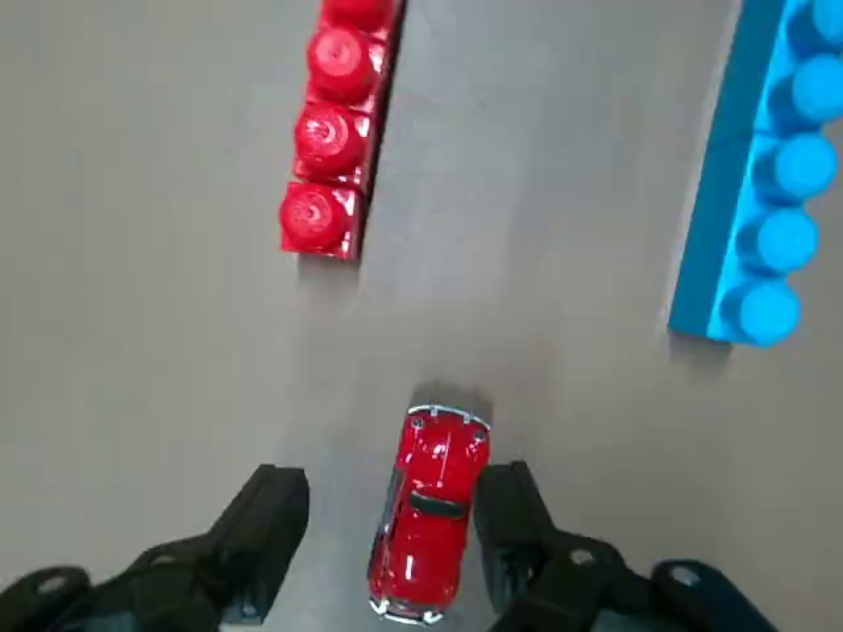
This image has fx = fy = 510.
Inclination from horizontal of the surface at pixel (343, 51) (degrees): 3 deg
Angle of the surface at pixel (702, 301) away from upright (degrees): 2 deg
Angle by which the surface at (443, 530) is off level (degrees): 12 deg
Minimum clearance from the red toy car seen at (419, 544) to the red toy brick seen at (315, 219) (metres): 0.078 m
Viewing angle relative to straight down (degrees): 5 deg
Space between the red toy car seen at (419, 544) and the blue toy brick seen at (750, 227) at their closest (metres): 0.106 m
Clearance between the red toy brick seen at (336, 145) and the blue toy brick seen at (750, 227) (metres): 0.162 m
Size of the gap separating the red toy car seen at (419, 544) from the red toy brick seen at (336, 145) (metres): 0.105 m
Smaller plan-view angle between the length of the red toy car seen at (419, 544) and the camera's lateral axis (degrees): 75 deg
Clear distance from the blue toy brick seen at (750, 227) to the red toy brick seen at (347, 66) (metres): 0.163 m
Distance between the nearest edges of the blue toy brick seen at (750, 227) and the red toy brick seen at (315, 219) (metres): 0.163 m
